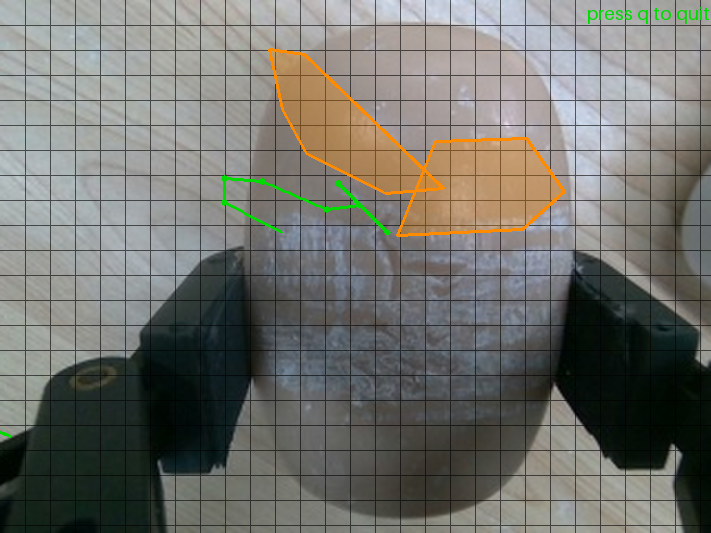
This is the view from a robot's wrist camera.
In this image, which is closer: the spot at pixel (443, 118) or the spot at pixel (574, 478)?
The closer one is the spot at pixel (443, 118).
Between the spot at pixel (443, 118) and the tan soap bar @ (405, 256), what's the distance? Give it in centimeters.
Estimated: 2.0 centimetres.
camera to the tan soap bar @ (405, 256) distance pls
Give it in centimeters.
Close to 6.9 centimetres.
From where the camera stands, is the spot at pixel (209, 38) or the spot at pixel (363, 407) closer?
The spot at pixel (363, 407) sits closer.
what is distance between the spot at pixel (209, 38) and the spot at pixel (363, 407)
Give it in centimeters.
9.4 centimetres
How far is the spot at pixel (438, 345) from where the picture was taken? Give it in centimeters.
Somewhere near 7.3 centimetres.
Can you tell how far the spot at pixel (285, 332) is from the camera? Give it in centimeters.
Its depth is about 7.8 centimetres.
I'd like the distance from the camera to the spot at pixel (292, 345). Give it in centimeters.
Its depth is about 7.8 centimetres.
